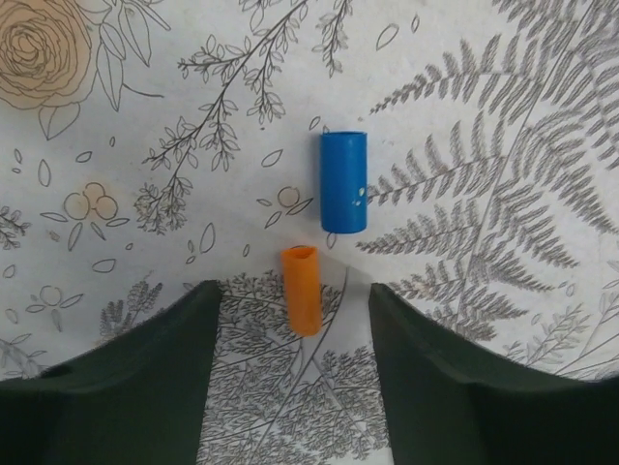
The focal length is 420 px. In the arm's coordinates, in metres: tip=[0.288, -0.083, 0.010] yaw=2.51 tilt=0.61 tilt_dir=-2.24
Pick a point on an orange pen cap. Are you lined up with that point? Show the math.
Orange pen cap: at (301, 266)
Spot straight below the gripper: (295, 289)
Gap right in the image ≈ 0.002 m
Gap up in the image ≈ 0.011 m
Image right, in the arm's axes = (cos(yaw), sin(yaw)) = (cos(2.51), sin(2.51)) = (-0.807, 0.590)
Image up, in the arm's axes = (-sin(yaw), cos(yaw)) = (-0.590, -0.807)
Move = gap right × image right + gap up × image up = 0.002 × (-0.807, 0.590) + 0.011 × (-0.590, -0.807) = (-0.008, -0.008) m
New position = tip + move = (0.288, -0.083) + (-0.008, -0.008) = (0.280, -0.091) m
Distance to move = √((-0.008)² + (-0.008)²) = 0.011 m
Lined up (within 0.02 m)? 0.011 < 0.02, so yes
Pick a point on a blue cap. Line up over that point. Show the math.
Blue cap: at (343, 154)
Spot straight below the gripper: (295, 289)
Gap right in the image ≈ 0.014 m
Gap up in the image ≈ 0.049 m
Image right, in the arm's axes = (cos(yaw), sin(yaw)) = (cos(2.51), sin(2.51)) = (-0.807, 0.590)
Image up, in the arm's axes = (-sin(yaw), cos(yaw)) = (-0.590, -0.807)
Move = gap right × image right + gap up × image up = 0.014 × (-0.807, 0.590) + 0.049 × (-0.590, -0.807) = (-0.040, -0.031) m
New position = tip + move = (0.288, -0.083) + (-0.040, -0.031) = (0.248, -0.114) m
Distance to move = √((-0.040)² + (-0.031)²) = 0.051 m
Already lined up (within 0.02 m)? 0.051 ≥ 0.02, so no
